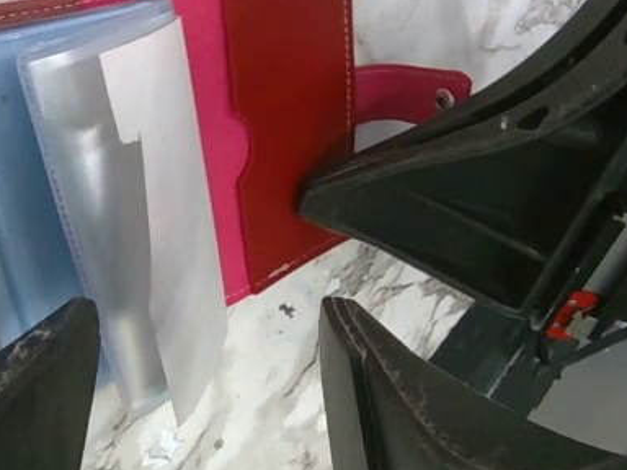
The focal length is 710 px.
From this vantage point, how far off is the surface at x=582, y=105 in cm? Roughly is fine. The surface at x=582, y=105 has a depth from the camera of 19 centimeters.
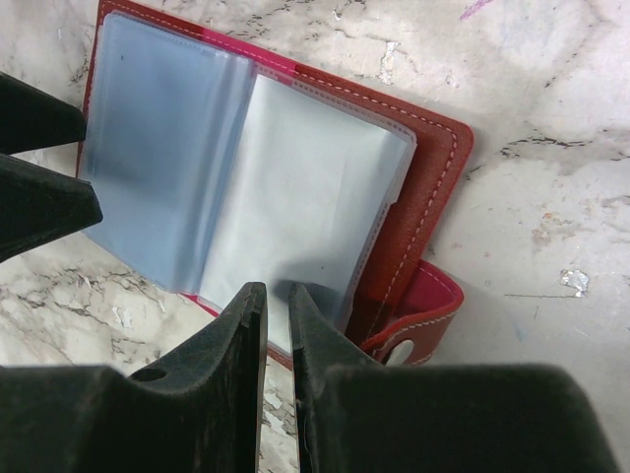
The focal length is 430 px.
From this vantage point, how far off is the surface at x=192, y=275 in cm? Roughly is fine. The surface at x=192, y=275 has a depth from the camera of 17 centimeters.
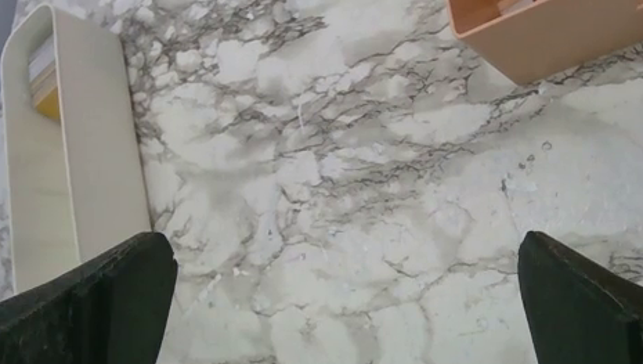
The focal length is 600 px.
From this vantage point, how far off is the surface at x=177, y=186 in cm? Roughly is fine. The surface at x=177, y=186 has a depth from the camera of 56 centimeters.
